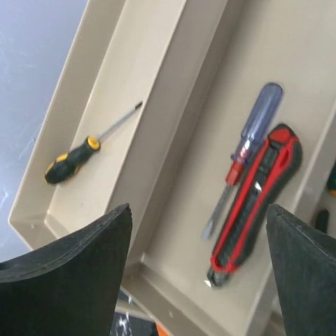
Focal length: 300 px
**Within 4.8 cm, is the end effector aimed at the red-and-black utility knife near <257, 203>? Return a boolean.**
false

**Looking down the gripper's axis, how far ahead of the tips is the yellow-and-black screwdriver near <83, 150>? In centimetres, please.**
15.3 cm

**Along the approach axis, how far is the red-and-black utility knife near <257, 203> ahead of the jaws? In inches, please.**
2.7 in

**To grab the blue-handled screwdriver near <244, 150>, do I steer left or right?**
right

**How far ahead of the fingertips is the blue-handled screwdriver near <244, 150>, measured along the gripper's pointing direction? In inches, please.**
4.6 in

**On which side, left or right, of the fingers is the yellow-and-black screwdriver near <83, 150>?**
left

